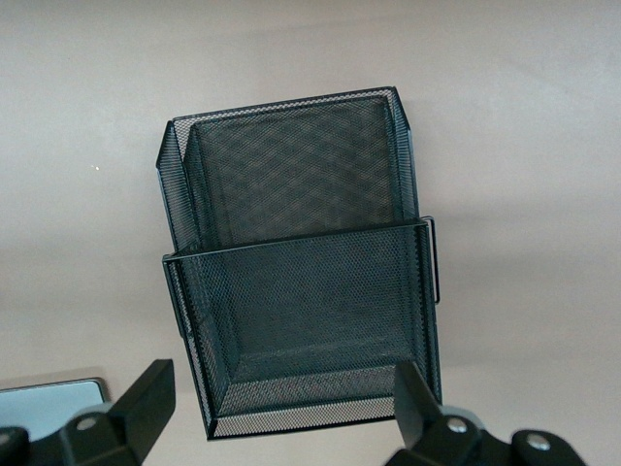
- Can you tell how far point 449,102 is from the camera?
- 46.0 cm
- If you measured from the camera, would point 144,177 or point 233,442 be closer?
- point 144,177
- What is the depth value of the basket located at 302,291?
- 50.7 cm
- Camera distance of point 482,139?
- 46.9 cm
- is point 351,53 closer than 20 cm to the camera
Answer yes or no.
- no
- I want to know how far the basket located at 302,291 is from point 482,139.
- 30.3 cm
